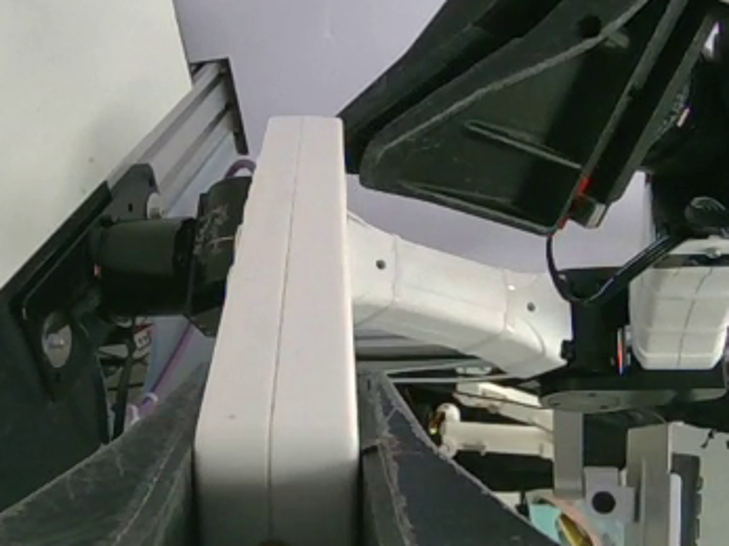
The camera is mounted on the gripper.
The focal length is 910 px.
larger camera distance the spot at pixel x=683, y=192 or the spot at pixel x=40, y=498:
the spot at pixel x=683, y=192
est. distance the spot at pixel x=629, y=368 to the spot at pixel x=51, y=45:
42.2cm
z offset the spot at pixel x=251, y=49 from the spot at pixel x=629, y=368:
19.8cm
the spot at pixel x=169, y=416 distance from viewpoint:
11.6cm
